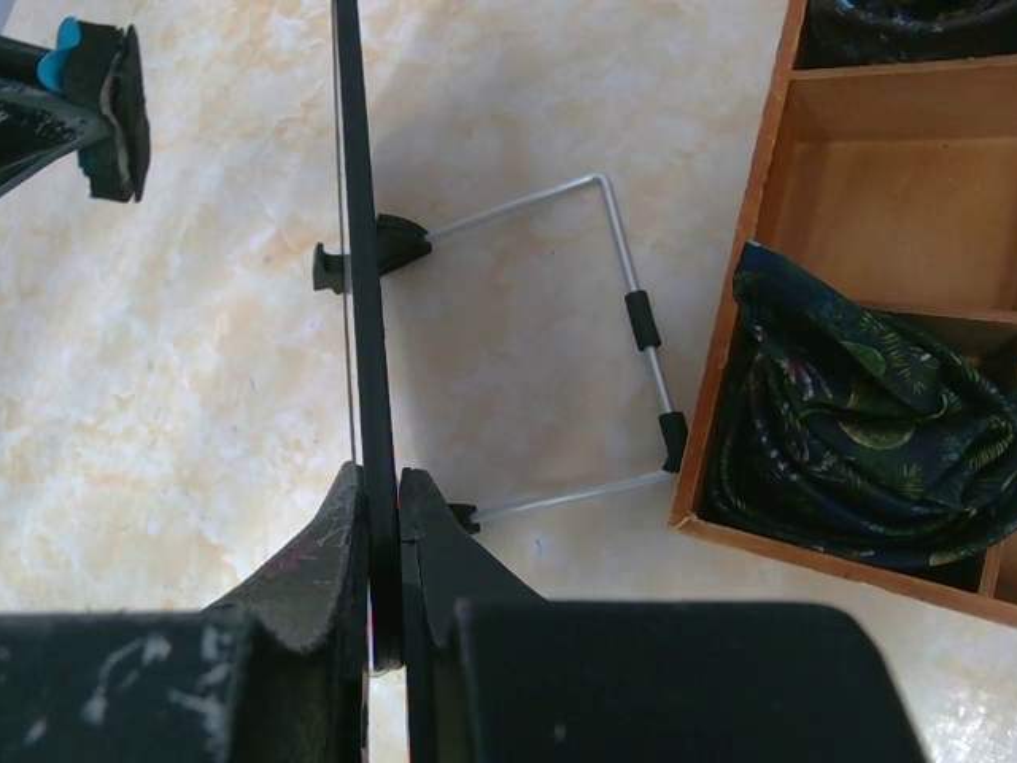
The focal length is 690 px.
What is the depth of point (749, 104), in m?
0.30
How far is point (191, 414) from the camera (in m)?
0.46
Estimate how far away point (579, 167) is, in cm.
34.3
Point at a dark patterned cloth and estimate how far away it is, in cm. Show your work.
Location: (884, 464)
Opposite edges: (853, 557), (924, 331)
Apparent size = √((924 - 853)² + (557 - 331)²) = 237 px
True size ≈ 7.2 cm
Depth = focal length · true size / apparent size = 690 · 7.2 / 237 = 21.0 cm
